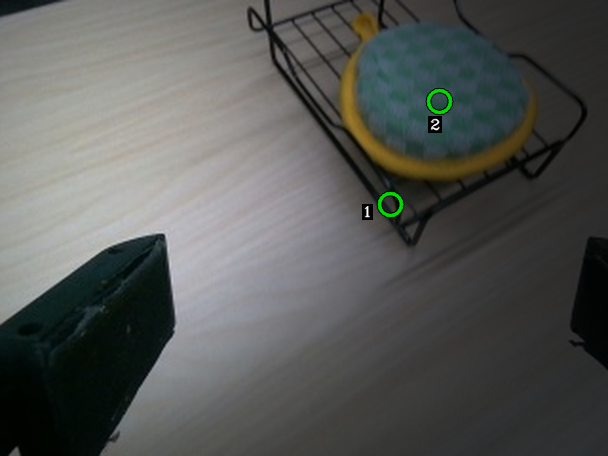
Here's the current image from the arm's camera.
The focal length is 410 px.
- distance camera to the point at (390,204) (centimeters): 27.3
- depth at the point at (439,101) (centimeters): 23.0
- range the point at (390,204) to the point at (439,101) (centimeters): 7.3
